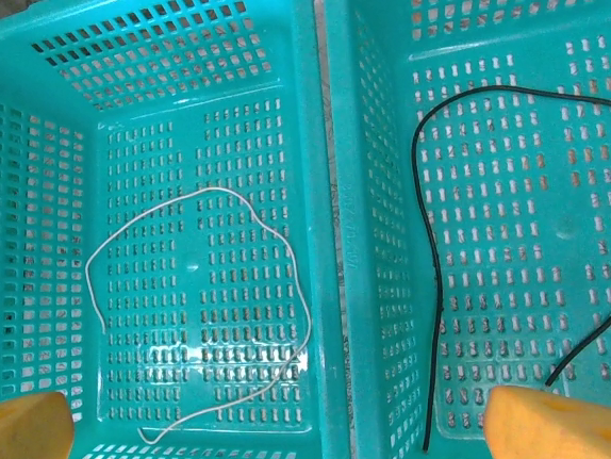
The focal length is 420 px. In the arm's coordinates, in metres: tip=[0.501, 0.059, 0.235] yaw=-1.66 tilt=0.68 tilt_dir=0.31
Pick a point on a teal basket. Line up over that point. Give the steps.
Teal basket: at (108, 107)
Spot straight below the gripper: (346, 363)
Offset right in the picture ≈ -0.210 m
Offset up in the picture ≈ 0.213 m
Picture right, in the arm's axes = (cos(yaw), sin(yaw)) = (cos(-1.66), sin(-1.66)) = (-0.089, -0.996)
Picture up, in the arm's axes = (-sin(yaw), cos(yaw)) = (0.996, -0.089)
Move = offset right × picture right + offset up × picture up = -0.210 × (-0.089, -0.996) + 0.213 × (0.996, -0.089) = (0.231, 0.190) m
Target = tip + move = (0.501, 0.059) + (0.231, 0.190) = (0.732, 0.249) m
Distance to move = √(0.231² + 0.190²) = 0.299 m
Already lined up (within 0.02 m)? 0.299 ≥ 0.02, so no
